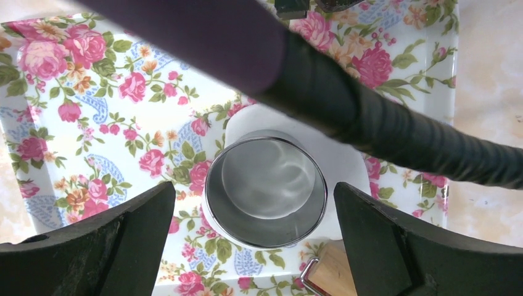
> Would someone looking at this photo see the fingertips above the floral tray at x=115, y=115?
No.
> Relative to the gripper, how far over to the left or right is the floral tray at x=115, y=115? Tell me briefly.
Measured left/right from the fingertips, the floral tray at x=115, y=115 sits 0.098 meters left.
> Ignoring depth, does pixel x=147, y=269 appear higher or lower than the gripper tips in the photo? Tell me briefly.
Pixel x=147, y=269 is lower in the photo.
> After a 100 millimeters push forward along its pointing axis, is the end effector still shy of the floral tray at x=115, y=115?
no
